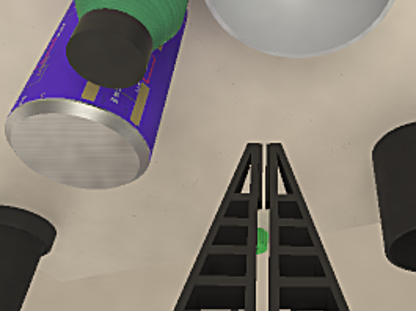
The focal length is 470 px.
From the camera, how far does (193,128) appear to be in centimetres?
39.5

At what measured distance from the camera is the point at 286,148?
0.401 m

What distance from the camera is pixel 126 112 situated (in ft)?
0.699

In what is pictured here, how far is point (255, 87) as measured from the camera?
347mm
